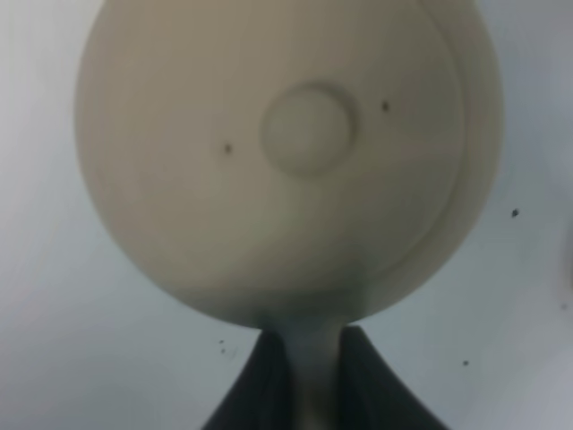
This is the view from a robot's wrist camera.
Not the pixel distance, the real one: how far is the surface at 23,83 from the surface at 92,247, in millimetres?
approx. 75 millimetres

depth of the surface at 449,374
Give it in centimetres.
approx. 32.0 centimetres

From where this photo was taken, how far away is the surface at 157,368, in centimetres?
approx. 27.4 centimetres

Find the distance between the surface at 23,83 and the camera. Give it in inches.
approx. 8.8 inches

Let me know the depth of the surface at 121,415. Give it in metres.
approx. 0.277 metres

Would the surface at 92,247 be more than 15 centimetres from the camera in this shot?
yes

